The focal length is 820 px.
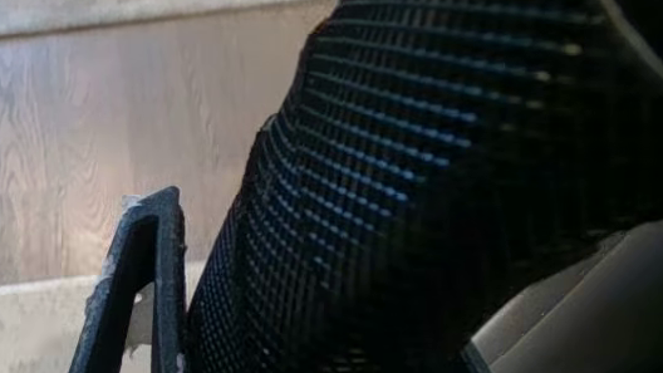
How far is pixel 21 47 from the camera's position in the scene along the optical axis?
69.61 inches

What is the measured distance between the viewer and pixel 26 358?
0.407 m

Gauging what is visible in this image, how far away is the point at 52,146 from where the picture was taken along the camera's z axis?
1603 mm

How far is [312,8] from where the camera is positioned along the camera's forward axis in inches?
75.03

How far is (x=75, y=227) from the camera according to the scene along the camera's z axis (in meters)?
1.486

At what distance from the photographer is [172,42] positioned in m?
1.832

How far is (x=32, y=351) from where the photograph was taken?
409 mm

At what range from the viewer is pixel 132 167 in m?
1.597
